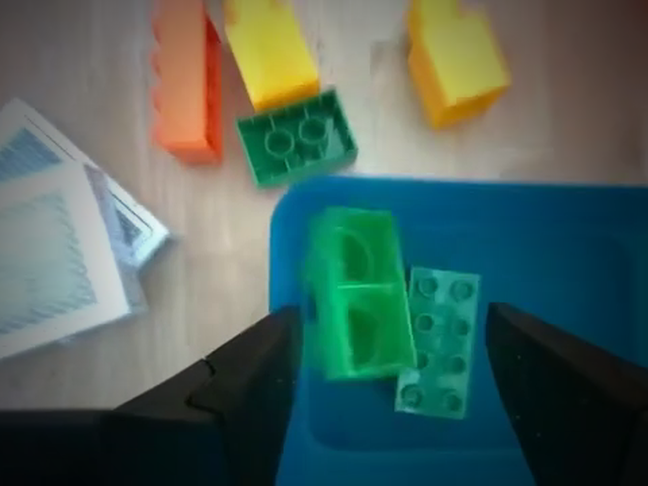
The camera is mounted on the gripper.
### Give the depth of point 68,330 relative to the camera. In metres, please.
0.172 m.

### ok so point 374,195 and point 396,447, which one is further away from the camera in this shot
Point 396,447.

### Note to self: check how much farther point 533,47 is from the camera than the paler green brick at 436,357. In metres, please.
0.035 m.

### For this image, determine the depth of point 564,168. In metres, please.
0.215 m.

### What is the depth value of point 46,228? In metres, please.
0.176 m.

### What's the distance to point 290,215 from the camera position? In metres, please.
0.156 m.

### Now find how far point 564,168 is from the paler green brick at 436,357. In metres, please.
0.119 m.

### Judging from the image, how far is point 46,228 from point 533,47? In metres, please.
0.243 m.

